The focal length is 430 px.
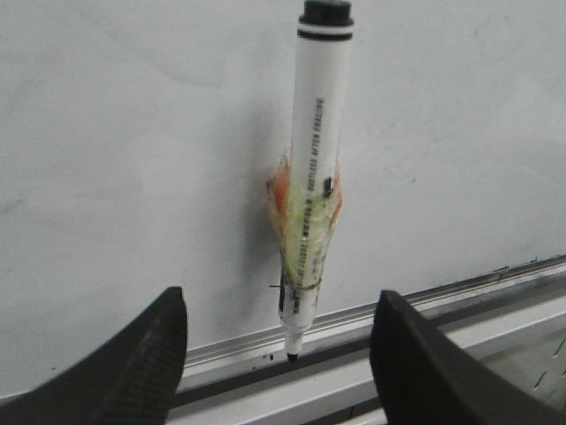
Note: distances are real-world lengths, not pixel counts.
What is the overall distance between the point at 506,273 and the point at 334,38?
0.210 m

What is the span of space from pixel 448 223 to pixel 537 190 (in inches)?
2.33

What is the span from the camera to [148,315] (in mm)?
94

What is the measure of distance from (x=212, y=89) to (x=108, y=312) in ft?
0.288

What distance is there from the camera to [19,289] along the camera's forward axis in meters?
0.139

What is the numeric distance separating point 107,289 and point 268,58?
95 mm

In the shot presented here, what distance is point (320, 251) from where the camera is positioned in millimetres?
152

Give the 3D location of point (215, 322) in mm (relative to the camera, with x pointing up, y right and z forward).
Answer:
(-53, -28, 182)

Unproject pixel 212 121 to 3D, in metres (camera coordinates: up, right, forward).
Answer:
(0.023, -0.022, 0.138)

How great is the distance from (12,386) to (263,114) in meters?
0.131

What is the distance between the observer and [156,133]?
0.435 feet

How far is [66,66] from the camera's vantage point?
0.114m

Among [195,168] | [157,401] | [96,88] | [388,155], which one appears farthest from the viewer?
[388,155]

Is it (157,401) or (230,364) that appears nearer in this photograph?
(157,401)

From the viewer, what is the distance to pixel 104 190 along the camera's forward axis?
0.134 meters

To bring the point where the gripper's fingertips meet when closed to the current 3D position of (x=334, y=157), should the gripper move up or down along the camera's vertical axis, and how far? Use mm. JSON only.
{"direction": "up", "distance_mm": 45}

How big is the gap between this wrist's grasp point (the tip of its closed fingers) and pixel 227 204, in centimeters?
5.3

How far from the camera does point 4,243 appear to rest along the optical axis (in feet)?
0.425

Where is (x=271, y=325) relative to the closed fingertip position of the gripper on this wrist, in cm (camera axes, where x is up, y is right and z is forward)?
(-2.6, -0.5, 8.1)

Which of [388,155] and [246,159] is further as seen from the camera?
[388,155]

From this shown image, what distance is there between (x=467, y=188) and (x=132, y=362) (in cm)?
17.7

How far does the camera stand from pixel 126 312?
0.161m

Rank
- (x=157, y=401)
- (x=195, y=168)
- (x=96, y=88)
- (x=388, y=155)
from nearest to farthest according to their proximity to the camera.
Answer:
(x=157, y=401) → (x=96, y=88) → (x=195, y=168) → (x=388, y=155)

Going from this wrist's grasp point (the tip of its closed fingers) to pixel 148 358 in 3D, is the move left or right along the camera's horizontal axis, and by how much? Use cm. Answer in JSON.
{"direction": "left", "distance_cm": 2.5}

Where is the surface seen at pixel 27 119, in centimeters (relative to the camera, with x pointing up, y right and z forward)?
(2.0, -6.8, 11.7)

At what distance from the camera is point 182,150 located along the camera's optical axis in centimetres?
13.8

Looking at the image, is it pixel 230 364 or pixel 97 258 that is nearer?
pixel 97 258
